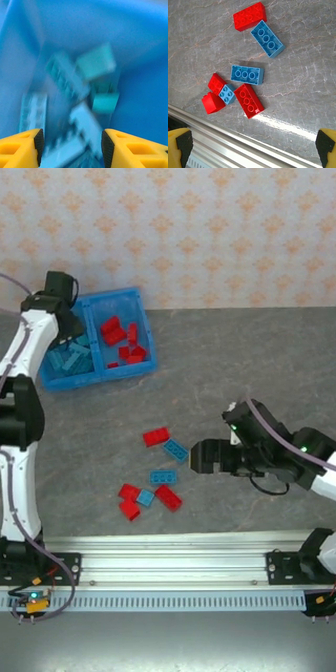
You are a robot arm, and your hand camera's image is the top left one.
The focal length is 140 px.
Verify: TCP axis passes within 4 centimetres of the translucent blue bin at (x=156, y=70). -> no
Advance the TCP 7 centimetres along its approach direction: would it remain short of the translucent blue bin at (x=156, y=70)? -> no
